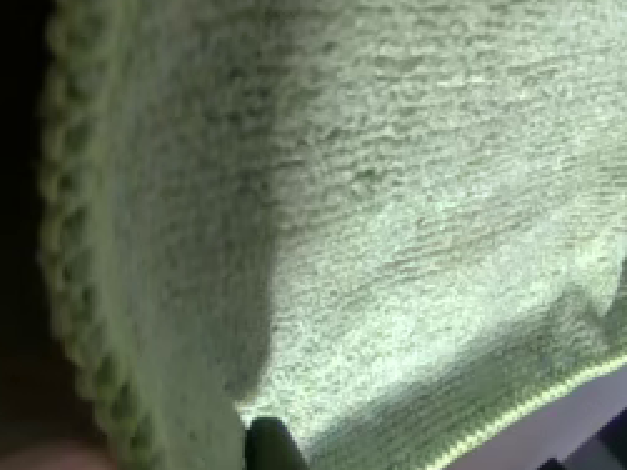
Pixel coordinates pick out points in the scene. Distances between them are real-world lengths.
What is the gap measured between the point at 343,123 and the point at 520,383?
108mm

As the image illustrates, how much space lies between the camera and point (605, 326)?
0.187 metres

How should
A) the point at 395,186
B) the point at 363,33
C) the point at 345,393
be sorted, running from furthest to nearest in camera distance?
the point at 345,393, the point at 395,186, the point at 363,33

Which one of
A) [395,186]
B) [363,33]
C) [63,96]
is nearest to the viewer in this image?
[63,96]

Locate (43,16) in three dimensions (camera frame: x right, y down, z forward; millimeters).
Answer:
(-16, -13, 47)

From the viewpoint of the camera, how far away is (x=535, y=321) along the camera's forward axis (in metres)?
0.169

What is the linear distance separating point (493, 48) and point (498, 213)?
37 mm

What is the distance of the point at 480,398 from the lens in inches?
6.34

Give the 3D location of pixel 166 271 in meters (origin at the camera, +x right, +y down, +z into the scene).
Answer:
(-0.013, 0.003, 0.071)

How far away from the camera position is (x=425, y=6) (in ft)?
0.244

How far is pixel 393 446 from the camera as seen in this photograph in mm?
144

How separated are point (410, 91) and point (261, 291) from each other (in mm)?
26

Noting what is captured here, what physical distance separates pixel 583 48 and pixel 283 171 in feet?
0.160

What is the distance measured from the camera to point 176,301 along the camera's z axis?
74mm

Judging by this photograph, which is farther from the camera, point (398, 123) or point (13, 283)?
point (398, 123)

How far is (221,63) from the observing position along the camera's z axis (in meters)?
0.062

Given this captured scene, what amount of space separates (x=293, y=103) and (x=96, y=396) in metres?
0.030

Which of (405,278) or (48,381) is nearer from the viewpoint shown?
(48,381)

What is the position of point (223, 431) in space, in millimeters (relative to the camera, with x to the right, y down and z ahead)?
(-10, 20, 86)

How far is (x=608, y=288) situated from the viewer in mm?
186

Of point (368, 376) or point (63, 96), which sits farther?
point (368, 376)

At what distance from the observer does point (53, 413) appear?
0.077 meters
